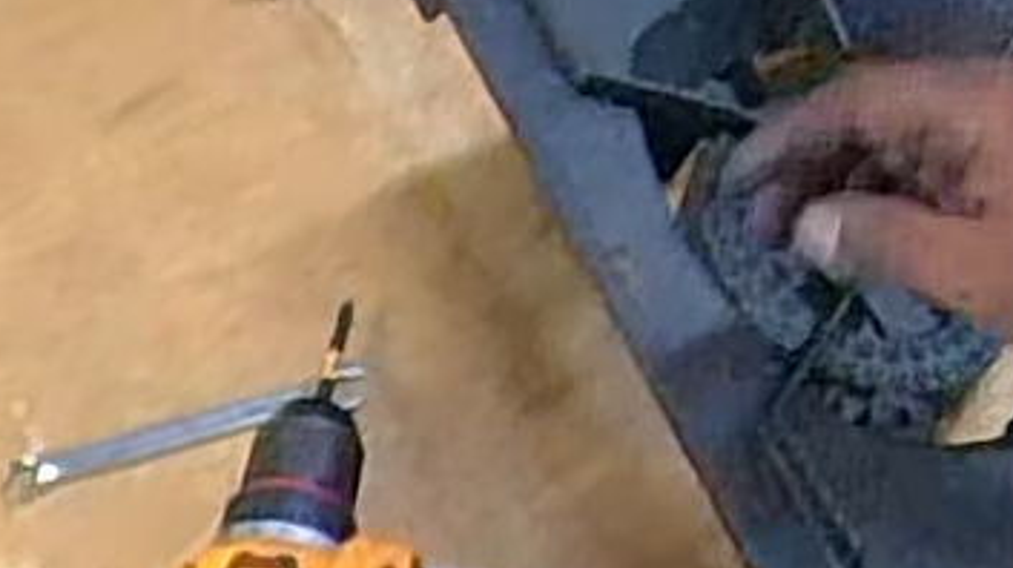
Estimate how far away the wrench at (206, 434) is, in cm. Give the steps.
Opposite edges: (6, 485), (363, 382)
True span across the view ≈ 14.6 cm
Span in the image = √((363 - 6)² + (485 - 382)²) = 372 px
Focal length ≈ 1790 px
Depth = focal length · true span / span in the image = 1790 · 14.6 / 372 = 70.3 cm
